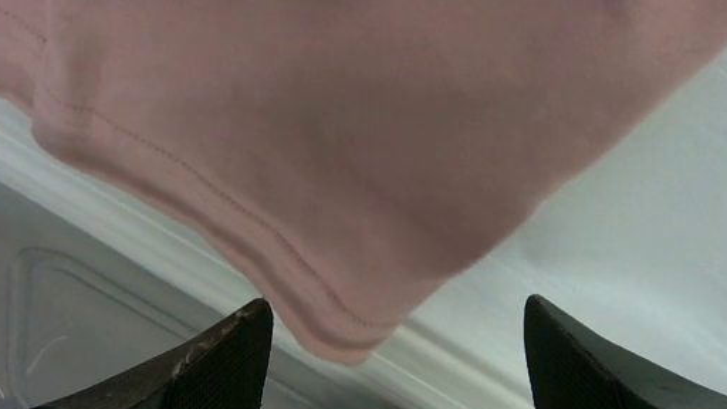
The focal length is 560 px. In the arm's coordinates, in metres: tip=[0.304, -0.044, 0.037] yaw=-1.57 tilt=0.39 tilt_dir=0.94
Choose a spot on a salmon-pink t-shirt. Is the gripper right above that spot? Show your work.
Salmon-pink t-shirt: at (348, 84)
Where the gripper would land: (421, 247)
Error right in the picture: about -0.021 m
Error up in the picture: about 0.049 m
Picture right, in the arm's axes = (cos(yaw), sin(yaw)) = (cos(-1.57), sin(-1.57)) = (0.001, -1.000)
Picture up, in the arm's axes = (-sin(yaw), cos(yaw)) = (1.000, 0.001)
Move = error right * picture right + error up * picture up = -0.021 * (0.001, -1.000) + 0.049 * (1.000, 0.001) = (0.049, 0.021) m
New position = tip + move = (0.304, -0.044) + (0.049, 0.021) = (0.353, -0.023) m
Length of the move = sqrt(0.049^2 + 0.021^2) = 0.053 m
Lined up (within 0.02 m)? 0.053 >= 0.02, so no
